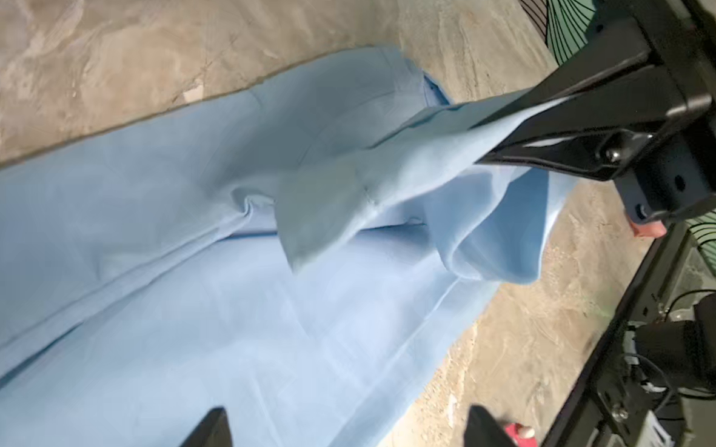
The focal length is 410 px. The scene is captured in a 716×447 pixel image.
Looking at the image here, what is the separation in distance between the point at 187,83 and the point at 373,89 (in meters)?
0.171

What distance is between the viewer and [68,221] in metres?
0.234

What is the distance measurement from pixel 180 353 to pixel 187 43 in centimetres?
22.6

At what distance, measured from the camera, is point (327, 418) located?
0.927 feet

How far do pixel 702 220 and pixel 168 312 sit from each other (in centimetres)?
78.2

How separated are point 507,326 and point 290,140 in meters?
0.269

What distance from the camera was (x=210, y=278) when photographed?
26.3cm

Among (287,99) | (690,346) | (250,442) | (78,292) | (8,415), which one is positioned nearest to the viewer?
(8,415)

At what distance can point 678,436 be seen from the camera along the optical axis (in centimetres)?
49.1

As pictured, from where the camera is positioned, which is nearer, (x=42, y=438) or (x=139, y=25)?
(x=42, y=438)

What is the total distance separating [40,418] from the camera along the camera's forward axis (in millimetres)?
205

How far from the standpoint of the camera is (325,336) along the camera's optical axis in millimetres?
293

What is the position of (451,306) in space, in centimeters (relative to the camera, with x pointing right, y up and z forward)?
(8.2, -6.8, 37.1)

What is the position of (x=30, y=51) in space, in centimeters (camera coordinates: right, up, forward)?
(-22.2, 10.9, 26.1)

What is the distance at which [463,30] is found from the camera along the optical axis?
1.737ft

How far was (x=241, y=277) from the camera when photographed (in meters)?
0.273

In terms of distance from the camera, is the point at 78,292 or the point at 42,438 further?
the point at 78,292

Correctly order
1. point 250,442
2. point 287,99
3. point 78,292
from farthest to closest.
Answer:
1. point 287,99
2. point 250,442
3. point 78,292

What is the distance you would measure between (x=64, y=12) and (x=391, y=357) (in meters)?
0.339

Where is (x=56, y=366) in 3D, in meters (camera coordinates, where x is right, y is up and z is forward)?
(-0.157, -0.068, 0.214)

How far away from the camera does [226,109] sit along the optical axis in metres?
0.311

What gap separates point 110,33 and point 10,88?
77 mm
